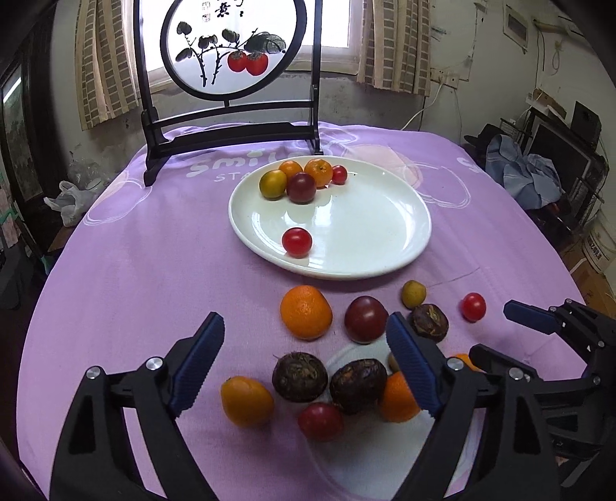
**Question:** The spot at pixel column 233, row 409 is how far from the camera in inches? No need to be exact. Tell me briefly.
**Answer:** Close to 5 in.

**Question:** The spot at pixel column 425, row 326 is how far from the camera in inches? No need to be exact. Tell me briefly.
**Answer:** Close to 7 in.

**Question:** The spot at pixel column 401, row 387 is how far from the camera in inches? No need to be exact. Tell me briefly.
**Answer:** Close to 5 in.

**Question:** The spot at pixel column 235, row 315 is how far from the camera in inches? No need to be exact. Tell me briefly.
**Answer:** Close to 8 in.

